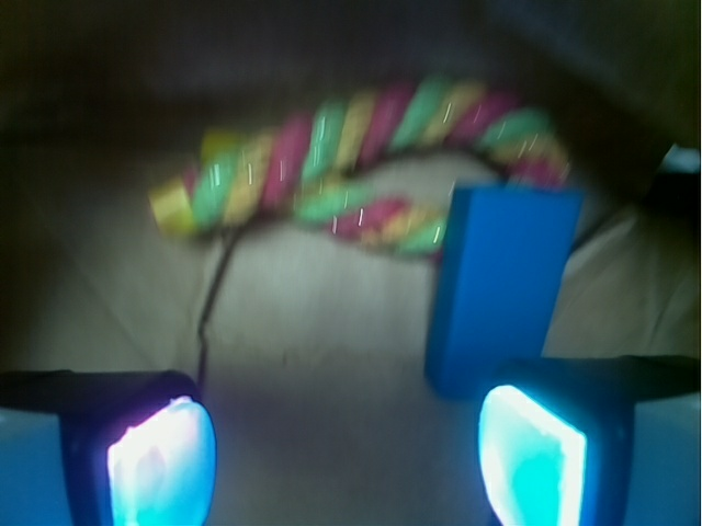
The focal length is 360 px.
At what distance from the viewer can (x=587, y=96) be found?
10.6 centimetres

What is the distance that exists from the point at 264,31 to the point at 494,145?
7.3cm

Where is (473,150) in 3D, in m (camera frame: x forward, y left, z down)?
(0.117, -0.046, -0.039)

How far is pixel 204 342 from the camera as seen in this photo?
4.48 inches

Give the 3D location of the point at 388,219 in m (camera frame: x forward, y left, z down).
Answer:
(0.104, -0.016, -0.014)

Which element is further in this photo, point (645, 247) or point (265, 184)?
point (645, 247)

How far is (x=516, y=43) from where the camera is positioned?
0.093 meters

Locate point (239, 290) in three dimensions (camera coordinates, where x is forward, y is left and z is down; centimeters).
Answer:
(11.5, 3.0, 0.7)

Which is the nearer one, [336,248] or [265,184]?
[265,184]

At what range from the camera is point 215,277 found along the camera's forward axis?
11.4 cm

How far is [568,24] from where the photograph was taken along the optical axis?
7.3 centimetres

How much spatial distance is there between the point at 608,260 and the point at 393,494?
10.6 cm

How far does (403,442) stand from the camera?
11.5 cm

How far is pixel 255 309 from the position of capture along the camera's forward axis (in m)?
0.115

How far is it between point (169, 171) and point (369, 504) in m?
0.126

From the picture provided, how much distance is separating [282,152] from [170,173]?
0.046 metres

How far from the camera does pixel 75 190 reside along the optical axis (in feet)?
0.370

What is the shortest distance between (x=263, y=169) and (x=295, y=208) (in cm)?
1.9

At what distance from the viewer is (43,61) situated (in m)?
0.091

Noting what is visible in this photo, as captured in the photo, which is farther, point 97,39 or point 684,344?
point 684,344

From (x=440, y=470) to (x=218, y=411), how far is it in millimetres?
74
